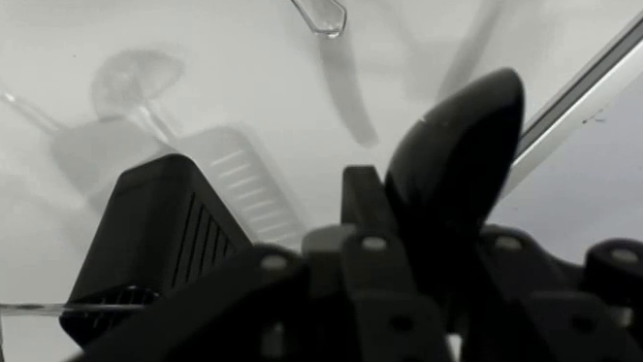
camera to the surface at (x=584, y=275) distance pls
In centimetres, please. Leave out the unit.
Answer: 13.0
Compute the norm of the vector from the surface at (x=594, y=300) to the surface at (x=128, y=122). In centimetres, please. Leave out the unit.
Answer: 35.8
What's the depth of the surface at (x=416, y=109) in this frame? In centimetres, please. Leave out the unit.
Answer: 40.7
Between the surface at (x=386, y=154) and the surface at (x=416, y=109), how far is it? In centimetres, please. Leave out the unit.
Answer: 3.6
What distance is the surface at (x=128, y=122) from the camera at? In centimetres, please. Leave out the unit.
Answer: 42.5
Depth of the surface at (x=386, y=154) from the viewer? In centimetres, please. Leave out the unit.
Answer: 42.8
Report the depth value at the surface at (x=594, y=300). In centimetres, please. Leave out the unit.
Answer: 10.8
